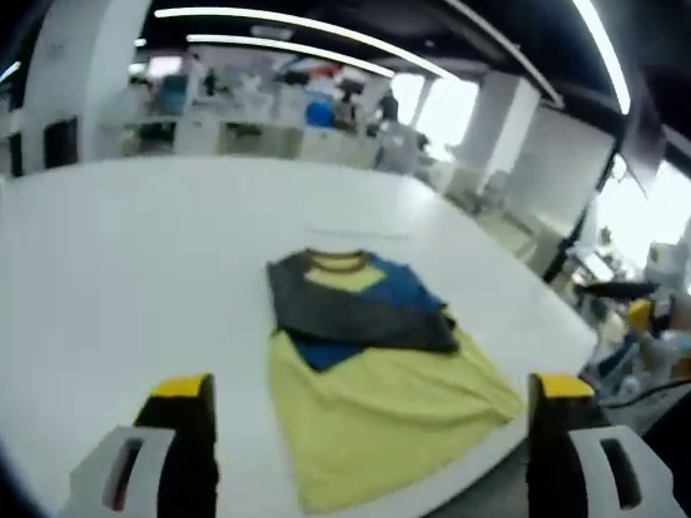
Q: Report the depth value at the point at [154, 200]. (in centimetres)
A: 56.0 centimetres
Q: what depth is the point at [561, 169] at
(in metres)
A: 3.277 metres
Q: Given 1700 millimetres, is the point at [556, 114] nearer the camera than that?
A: No
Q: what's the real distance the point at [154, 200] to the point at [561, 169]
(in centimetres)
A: 518.0 centimetres
